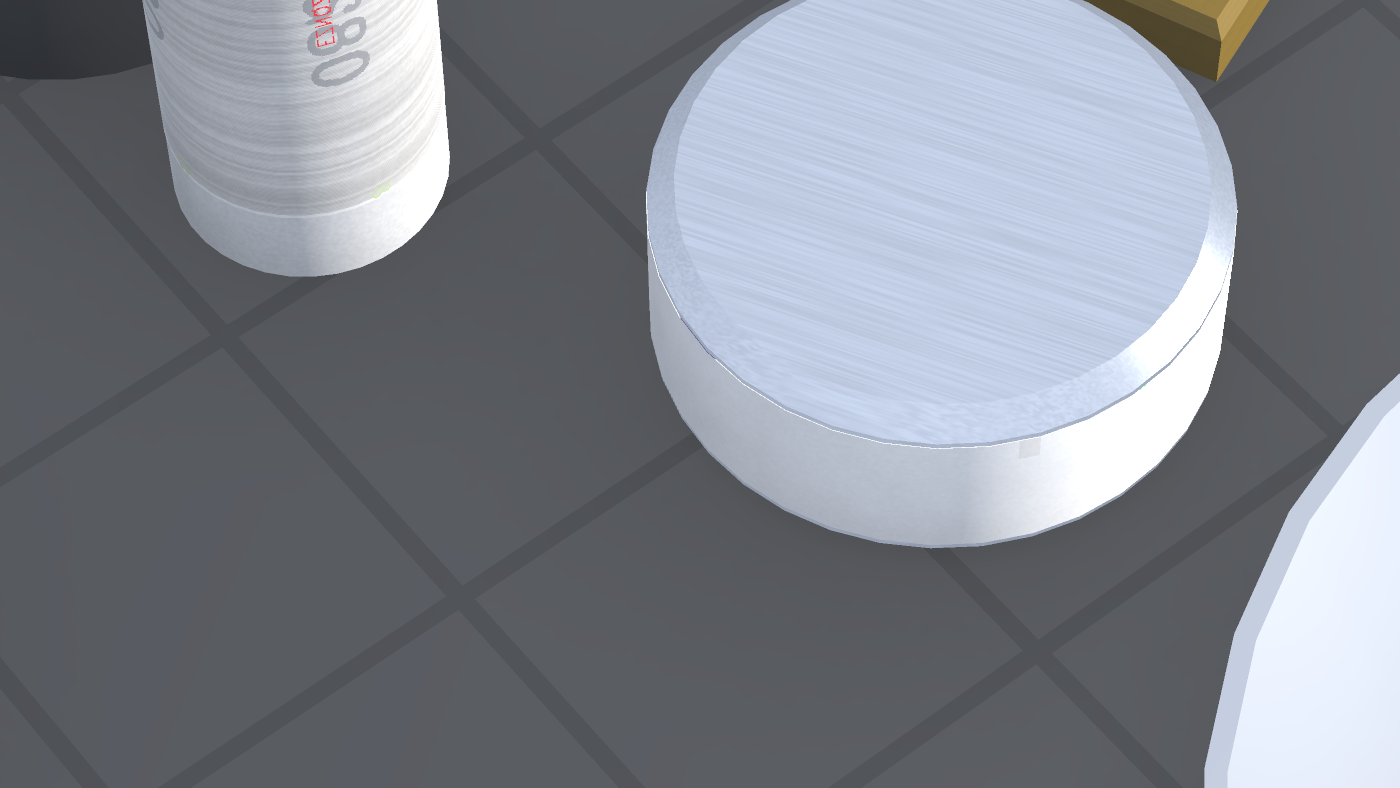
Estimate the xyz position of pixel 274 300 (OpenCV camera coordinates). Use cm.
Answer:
(-6.4, -1.4, 72.7)

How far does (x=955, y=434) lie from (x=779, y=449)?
28 mm

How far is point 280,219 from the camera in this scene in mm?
718

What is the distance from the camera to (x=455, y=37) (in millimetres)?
755

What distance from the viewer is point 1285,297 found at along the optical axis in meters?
0.73

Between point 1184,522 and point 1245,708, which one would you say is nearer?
point 1245,708

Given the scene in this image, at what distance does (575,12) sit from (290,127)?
74 mm

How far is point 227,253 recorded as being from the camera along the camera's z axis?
2.398 ft

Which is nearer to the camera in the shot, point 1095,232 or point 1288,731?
point 1288,731

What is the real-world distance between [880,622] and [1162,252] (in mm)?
66

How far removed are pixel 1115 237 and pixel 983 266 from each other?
2.0 cm

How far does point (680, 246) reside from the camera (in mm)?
690

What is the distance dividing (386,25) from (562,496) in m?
0.07

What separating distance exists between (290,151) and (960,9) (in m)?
0.10

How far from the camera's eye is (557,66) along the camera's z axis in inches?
29.60

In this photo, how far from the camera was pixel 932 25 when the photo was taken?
0.71m

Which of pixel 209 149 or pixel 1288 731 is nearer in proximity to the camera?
pixel 1288 731

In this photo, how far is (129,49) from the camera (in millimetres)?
748

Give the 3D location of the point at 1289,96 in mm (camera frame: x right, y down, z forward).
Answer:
(91, -46, 747)

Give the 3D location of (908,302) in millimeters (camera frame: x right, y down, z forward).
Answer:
(29, -13, 683)

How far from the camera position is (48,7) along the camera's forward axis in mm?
736
